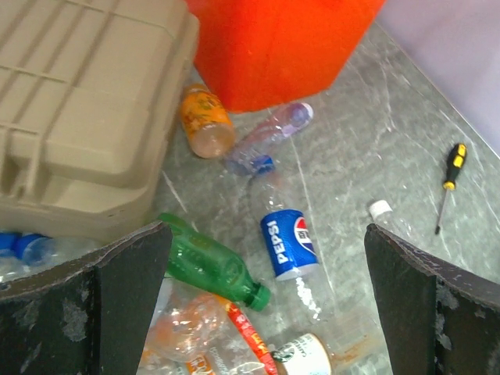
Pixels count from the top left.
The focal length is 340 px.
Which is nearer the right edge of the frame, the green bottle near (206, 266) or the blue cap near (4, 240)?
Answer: the green bottle
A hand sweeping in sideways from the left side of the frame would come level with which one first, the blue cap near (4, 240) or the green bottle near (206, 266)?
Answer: the blue cap
